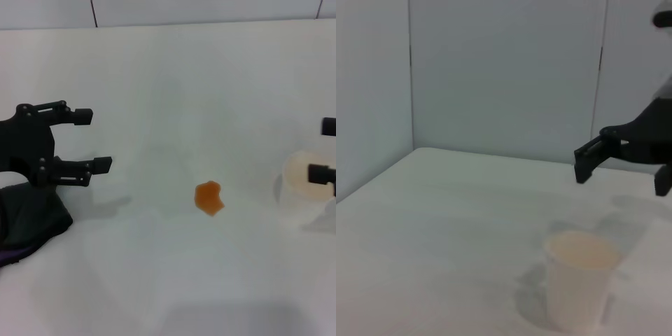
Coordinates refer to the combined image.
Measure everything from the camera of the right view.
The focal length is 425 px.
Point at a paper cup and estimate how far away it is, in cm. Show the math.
Position in the image: (580, 287)
Edge pixels: (545, 281), (610, 281)
Apparent span = 610 − 545 = 65 px
Actual span ≈ 6.1 cm
Depth = focal length × actual span ÷ apparent span = 425 × 6.1 ÷ 65 = 39.9 cm
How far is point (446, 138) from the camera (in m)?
0.984
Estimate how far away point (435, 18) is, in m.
0.900
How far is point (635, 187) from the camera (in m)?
0.797
